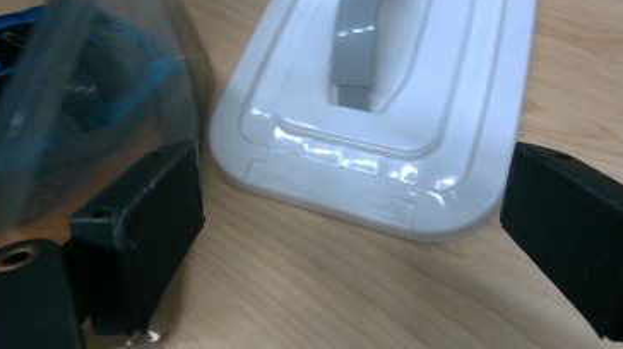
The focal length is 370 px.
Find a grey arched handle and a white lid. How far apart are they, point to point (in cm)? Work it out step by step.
Grey arched handle: at (356, 19), depth ≈ 19.9 cm
White lid: at (396, 165), depth ≈ 19.7 cm
Gap in the image plane ≈ 8.0 cm
Depth gap = 19.9 − 19.7 = 0.2 cm
Distance = √(gap in the image plane² + depth gap²) = √(8.0² + 0.2²) = 8.0 cm
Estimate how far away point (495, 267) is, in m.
0.17
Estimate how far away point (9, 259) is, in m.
0.06
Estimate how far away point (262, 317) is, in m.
0.18
